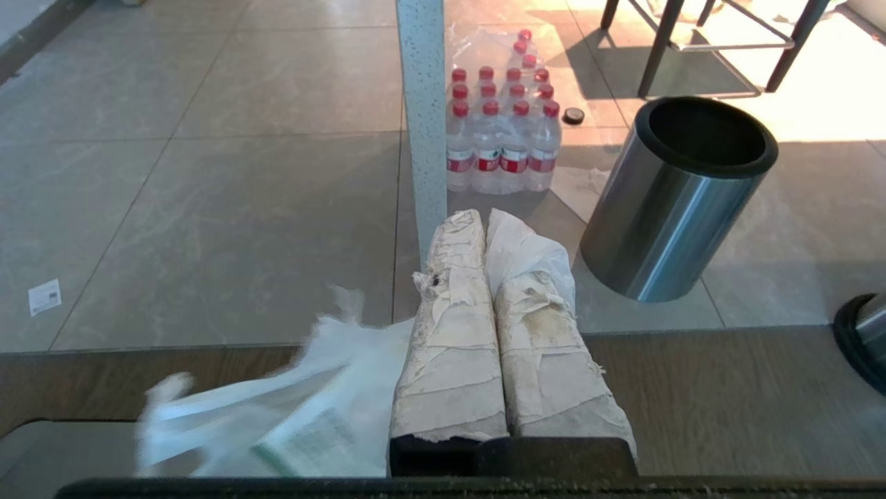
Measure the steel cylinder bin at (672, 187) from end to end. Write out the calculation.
True size ≈ 37.1 cm
Edge pixels: (608, 286), (727, 105)
Size in the image = sqrt((727 - 608)^2 + (286 - 105)^2) = 217 px
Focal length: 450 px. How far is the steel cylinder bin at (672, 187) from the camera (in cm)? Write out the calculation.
Depth = focal length * true size / size in the image = 450 * 37.1 / 217 = 76.9 cm
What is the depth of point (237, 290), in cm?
89.2
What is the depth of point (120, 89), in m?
1.36
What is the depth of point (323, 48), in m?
1.52
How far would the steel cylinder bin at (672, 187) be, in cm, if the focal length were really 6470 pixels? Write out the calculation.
Depth = focal length * true size / size in the image = 6470 * 37.1 / 217 = 1106.2 cm
